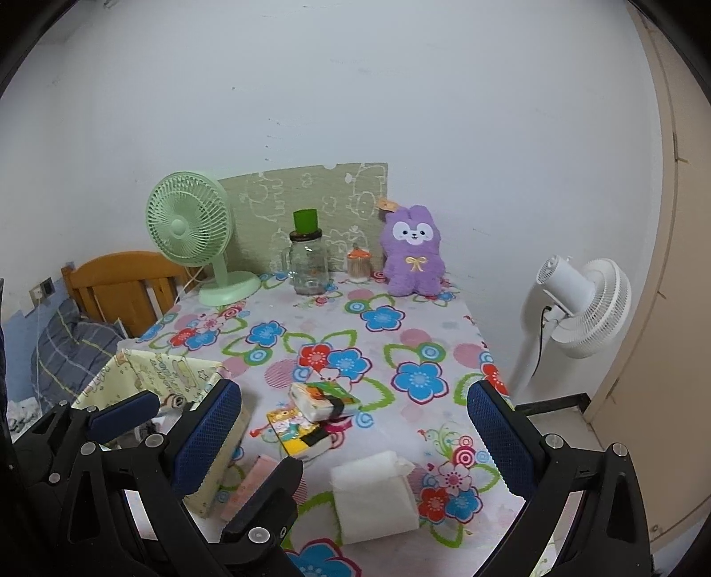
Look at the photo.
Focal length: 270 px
Query: A robot computes the horizontal offset from the pink packet at pixel x=262, y=467 to the purple plush bunny at pixel x=411, y=235 in image pixels, with x increasing rightward. Is that offset positive or negative?
Result: positive
Query: In a mirror-image copy of this photo, is the purple plush bunny at pixel x=411, y=235 to the right or left of the green desk fan at pixel x=189, y=217?
Result: left
Query: Treating the picture as a map oriented with south at the top, which is further south: the pink packet at pixel x=262, y=467 or the green desk fan at pixel x=189, y=217?
Result: the green desk fan
Query: Would the green desk fan at pixel x=189, y=217 take up less of the picture if it were relocated to the pink packet at pixel x=262, y=467's position?
Result: no
Query: Trimming the picture strip by strip from its top, does the green desk fan at pixel x=189, y=217 survive longer than the pink packet at pixel x=262, y=467?
Result: no
